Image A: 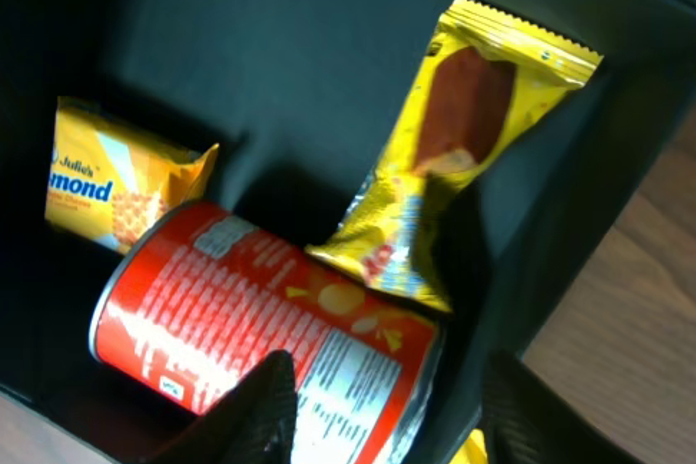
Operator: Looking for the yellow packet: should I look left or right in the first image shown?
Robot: Right.
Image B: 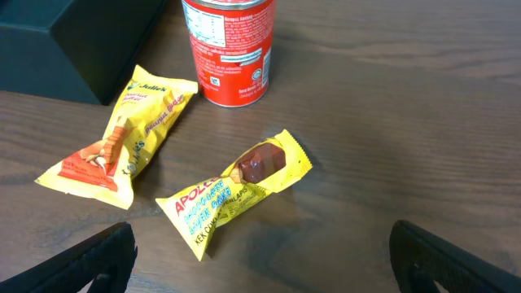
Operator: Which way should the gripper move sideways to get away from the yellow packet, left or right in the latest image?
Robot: Right.
